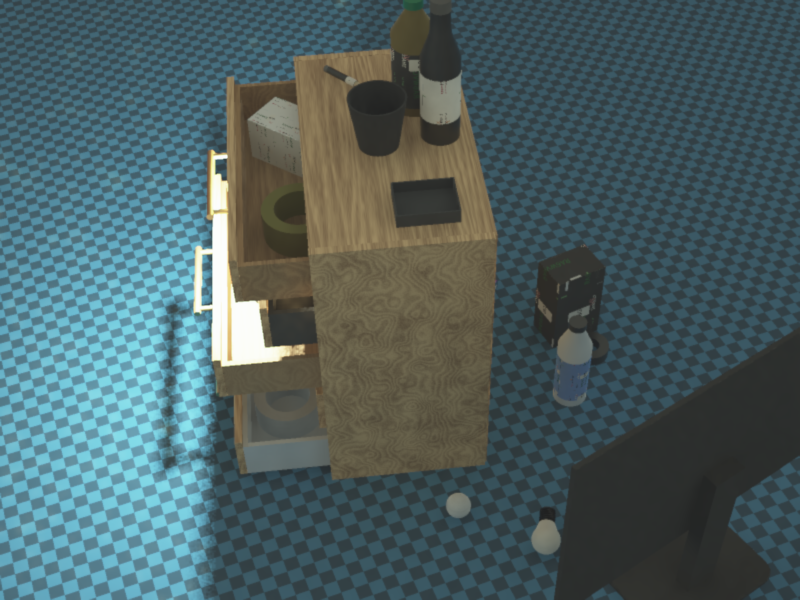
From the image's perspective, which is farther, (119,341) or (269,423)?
(119,341)

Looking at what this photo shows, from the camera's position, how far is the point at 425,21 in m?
1.742

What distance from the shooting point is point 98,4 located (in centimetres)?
304.0

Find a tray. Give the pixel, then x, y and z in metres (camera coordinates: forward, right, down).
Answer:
(425, 202), at (1.691, 0.036, -0.137)

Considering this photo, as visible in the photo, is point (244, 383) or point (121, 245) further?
point (121, 245)

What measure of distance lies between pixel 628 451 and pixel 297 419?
0.706 metres

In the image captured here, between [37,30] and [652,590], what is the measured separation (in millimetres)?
2039

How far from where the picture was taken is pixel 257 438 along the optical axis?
2034 mm

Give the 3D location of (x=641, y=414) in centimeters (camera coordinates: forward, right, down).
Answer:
(207.3, 41.7, 19.8)

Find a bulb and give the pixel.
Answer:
[546, 532]

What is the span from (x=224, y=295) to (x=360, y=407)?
28.0 cm

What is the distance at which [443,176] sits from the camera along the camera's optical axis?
1.735 metres

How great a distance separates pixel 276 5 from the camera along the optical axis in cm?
301.9

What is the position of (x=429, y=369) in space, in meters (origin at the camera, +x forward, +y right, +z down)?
(1.818, 0.045, 0.105)

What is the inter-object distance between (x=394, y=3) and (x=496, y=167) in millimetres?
690

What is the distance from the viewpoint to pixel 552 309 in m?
2.128

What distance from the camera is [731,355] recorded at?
7.098ft

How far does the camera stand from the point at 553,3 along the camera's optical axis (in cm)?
299.7

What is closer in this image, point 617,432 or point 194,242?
point 617,432
